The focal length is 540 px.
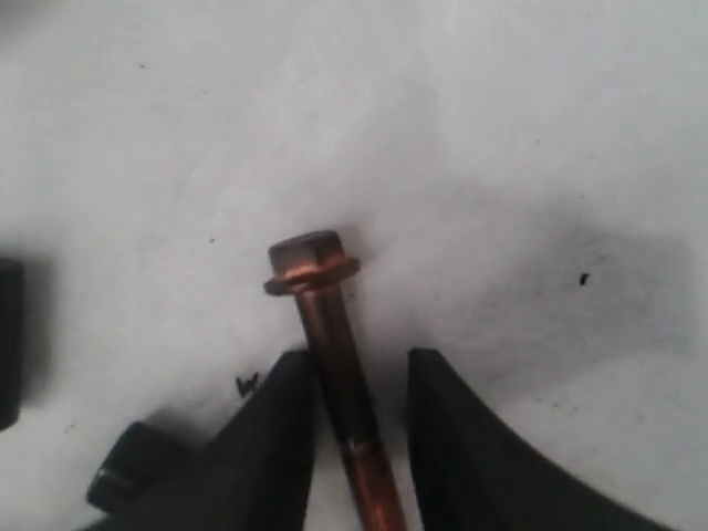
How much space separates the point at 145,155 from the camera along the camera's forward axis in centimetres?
12.9

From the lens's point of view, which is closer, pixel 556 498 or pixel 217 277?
pixel 556 498

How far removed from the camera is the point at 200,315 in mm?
131

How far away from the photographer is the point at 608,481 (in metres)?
0.133

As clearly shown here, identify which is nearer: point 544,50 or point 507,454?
point 507,454

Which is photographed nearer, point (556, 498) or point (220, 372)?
point (556, 498)

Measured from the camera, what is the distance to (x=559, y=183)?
12.9 centimetres

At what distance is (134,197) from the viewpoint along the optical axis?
0.424 feet

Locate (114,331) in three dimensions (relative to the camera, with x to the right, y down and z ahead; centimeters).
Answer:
(-5.7, 2.1, 13.1)

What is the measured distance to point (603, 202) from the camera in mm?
129

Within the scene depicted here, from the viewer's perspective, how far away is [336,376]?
0.380 ft

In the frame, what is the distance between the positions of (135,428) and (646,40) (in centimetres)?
14.6

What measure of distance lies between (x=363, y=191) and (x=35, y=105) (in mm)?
78

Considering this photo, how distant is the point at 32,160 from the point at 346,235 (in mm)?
75

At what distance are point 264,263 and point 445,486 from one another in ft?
0.219

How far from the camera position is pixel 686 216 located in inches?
5.10

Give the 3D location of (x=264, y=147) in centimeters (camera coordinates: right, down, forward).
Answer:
(-2.1, -2.2, 12.9)

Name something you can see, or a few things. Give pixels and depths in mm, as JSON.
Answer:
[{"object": "bolt", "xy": [318, 278], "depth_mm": 112}]
